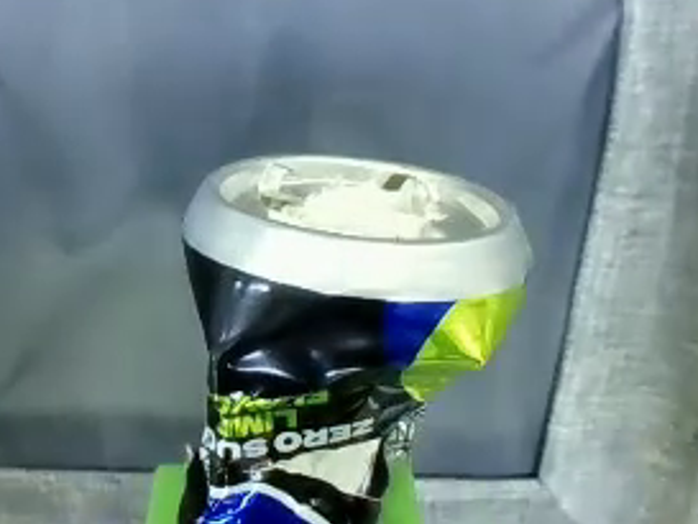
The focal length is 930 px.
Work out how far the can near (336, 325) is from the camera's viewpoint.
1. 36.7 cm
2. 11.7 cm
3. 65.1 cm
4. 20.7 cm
2.
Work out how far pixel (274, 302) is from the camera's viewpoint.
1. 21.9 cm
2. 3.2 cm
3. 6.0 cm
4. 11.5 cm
4.
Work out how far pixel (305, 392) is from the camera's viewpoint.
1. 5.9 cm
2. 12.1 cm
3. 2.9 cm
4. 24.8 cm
2.
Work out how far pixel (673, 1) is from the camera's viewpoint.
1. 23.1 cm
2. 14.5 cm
1.
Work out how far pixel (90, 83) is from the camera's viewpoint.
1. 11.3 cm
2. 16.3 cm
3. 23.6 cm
3.
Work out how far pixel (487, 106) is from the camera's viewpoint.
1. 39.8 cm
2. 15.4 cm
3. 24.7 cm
3.
